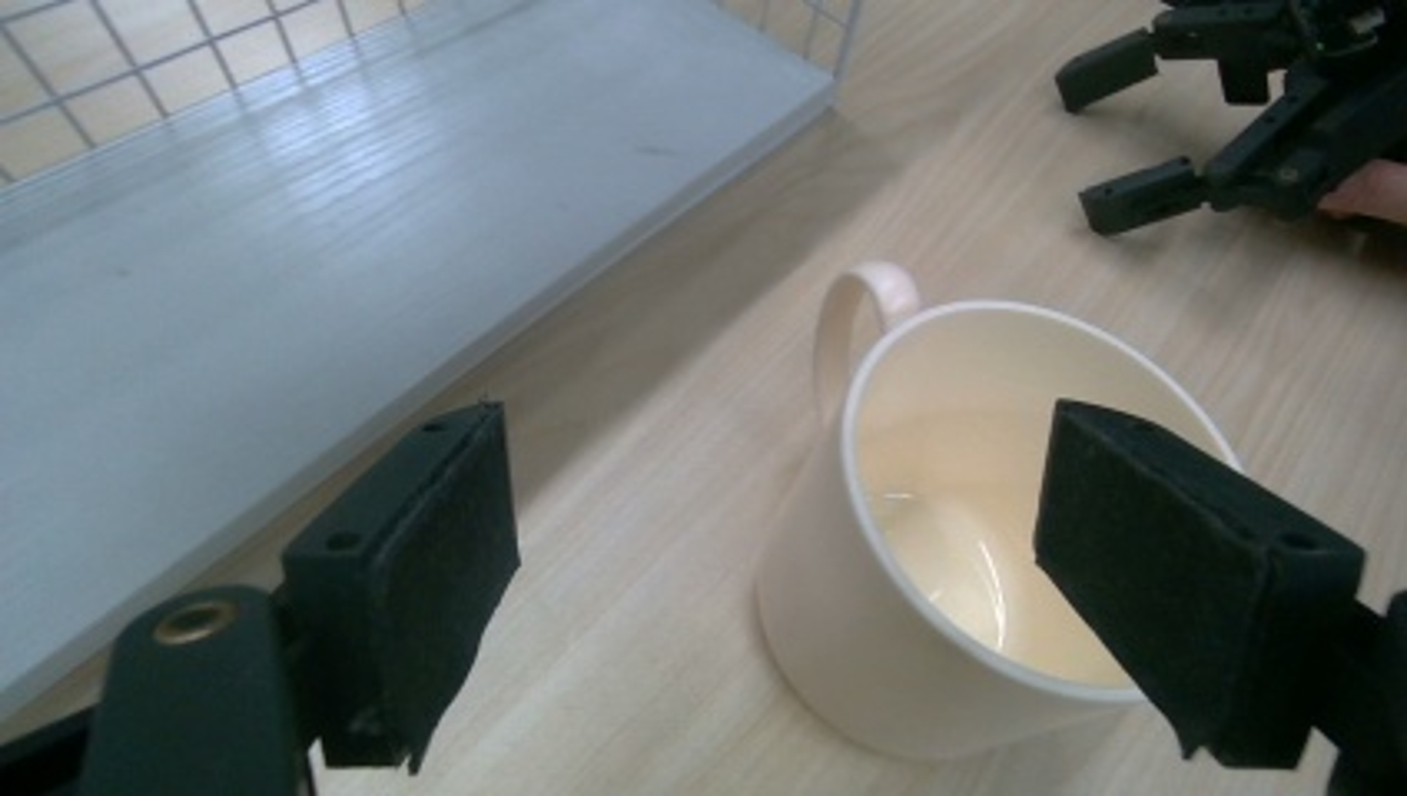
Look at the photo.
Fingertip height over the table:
4.2 inches.
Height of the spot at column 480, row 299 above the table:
0.6 inches.
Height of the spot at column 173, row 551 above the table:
0.6 inches.
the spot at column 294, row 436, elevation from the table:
0.6 inches.
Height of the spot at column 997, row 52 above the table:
0.0 inches.
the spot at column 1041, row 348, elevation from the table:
3.3 inches.
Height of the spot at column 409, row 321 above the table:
0.6 inches.
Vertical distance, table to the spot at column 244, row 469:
0.6 inches.
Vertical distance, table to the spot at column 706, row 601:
0.0 inches.
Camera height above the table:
8.1 inches.
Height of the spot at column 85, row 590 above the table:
0.6 inches.
